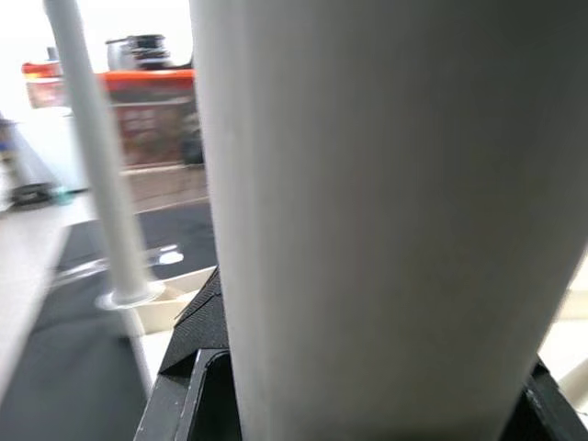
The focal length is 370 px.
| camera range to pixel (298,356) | 0.056 m |
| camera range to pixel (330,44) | 0.042 m |
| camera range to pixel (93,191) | 0.320 m |
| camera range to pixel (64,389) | 0.308 m |
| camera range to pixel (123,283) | 0.349 m |
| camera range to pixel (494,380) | 0.056 m |
